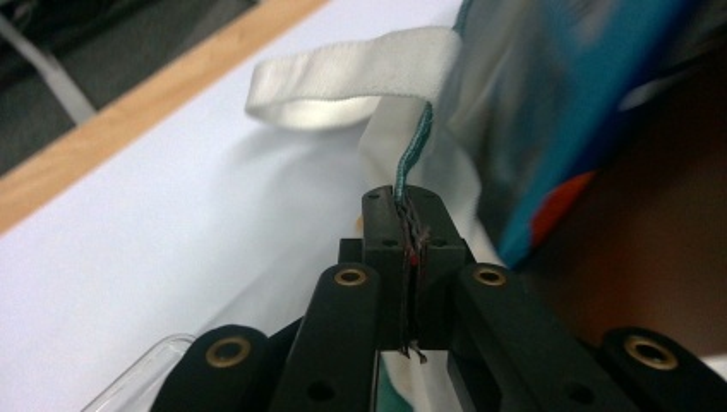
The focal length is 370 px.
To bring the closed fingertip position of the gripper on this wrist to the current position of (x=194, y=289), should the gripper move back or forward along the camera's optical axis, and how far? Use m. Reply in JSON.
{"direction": "forward", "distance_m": 0.099}

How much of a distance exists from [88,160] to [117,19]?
59.91 inches

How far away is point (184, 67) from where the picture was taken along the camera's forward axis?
0.334 m

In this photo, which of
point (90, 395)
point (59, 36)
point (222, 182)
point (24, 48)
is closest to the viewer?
point (90, 395)

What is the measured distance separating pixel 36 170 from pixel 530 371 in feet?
1.238

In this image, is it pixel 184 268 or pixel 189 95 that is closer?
pixel 184 268

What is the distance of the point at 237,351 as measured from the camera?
0.061m

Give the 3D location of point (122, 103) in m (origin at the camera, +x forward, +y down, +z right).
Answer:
(0.322, -0.089, -0.210)

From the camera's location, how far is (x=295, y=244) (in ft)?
0.718

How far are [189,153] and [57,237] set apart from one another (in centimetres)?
9.7

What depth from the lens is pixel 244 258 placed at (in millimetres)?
218

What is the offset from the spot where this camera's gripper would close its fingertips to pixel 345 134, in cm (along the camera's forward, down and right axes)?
(13.9, -5.6, -2.2)

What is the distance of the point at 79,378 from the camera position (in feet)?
0.641

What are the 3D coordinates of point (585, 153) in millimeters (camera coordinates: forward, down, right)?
(98, -14, 59)

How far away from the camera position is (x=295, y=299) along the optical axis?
203mm

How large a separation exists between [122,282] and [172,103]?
16.4 cm

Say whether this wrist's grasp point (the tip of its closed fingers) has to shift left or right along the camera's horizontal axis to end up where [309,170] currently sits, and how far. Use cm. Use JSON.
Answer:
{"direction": "left", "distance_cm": 4.5}

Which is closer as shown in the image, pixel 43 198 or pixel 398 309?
pixel 398 309

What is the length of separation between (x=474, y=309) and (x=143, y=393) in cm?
19.5

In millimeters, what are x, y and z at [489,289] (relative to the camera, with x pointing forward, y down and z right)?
(70, 16, 24)

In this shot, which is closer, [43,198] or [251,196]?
[251,196]

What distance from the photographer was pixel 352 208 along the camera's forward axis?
226 millimetres

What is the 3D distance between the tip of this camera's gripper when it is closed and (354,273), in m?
0.040

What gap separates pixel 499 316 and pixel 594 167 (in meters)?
0.066

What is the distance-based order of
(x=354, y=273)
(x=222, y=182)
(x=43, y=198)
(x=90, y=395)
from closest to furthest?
(x=354, y=273) → (x=90, y=395) → (x=222, y=182) → (x=43, y=198)

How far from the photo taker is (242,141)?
0.853 feet

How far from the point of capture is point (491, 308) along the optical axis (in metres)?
0.065
